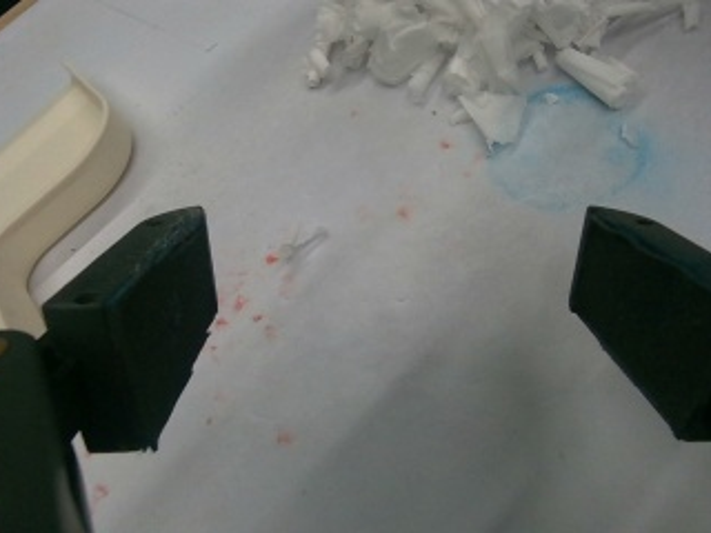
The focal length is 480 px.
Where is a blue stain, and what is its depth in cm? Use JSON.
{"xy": [574, 161], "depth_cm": 14.4}
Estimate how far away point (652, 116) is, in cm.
14.4
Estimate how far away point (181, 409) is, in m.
0.143
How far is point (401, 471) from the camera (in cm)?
11.6
